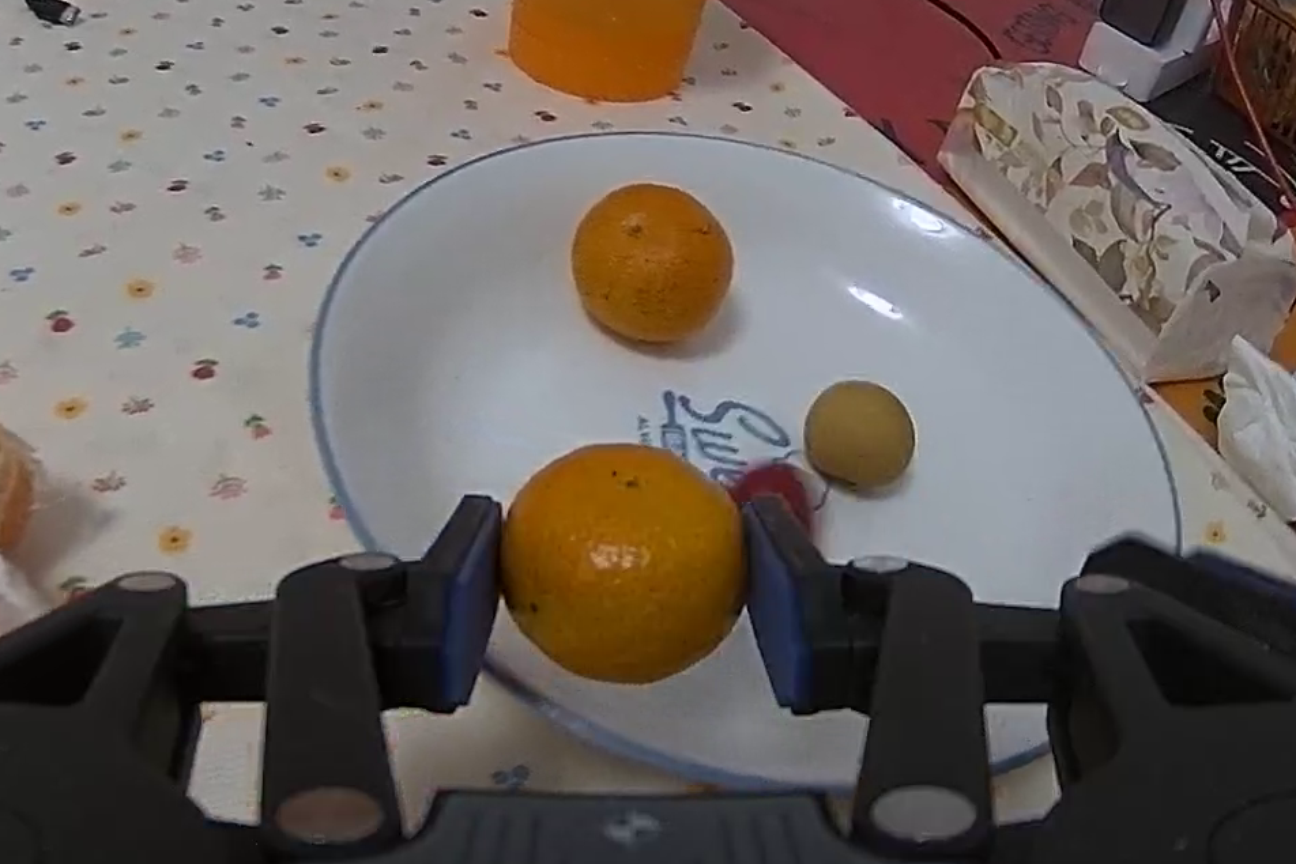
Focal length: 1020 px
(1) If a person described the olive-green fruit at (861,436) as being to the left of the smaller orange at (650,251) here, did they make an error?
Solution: Yes.
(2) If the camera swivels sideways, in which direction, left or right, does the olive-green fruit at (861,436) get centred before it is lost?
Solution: Right.
